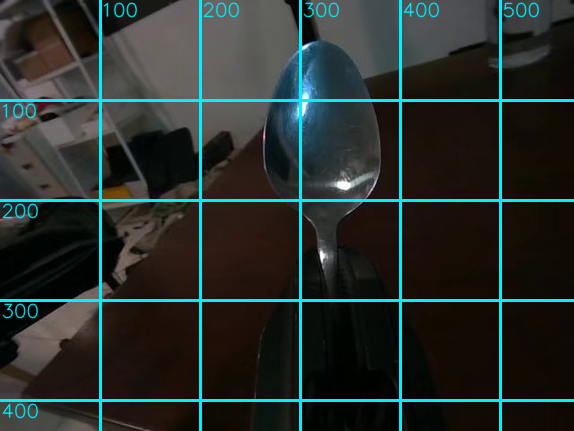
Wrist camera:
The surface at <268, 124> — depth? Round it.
About 13 cm
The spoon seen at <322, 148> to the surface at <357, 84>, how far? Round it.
About 3 cm
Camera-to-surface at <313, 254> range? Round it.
About 10 cm
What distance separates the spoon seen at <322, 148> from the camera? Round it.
About 12 cm
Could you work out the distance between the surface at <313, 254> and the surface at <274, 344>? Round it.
About 3 cm
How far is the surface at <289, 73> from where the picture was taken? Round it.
About 13 cm
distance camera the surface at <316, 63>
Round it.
About 12 cm
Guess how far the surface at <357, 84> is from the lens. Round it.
About 13 cm
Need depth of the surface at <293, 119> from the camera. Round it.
About 12 cm
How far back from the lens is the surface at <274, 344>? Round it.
About 7 cm
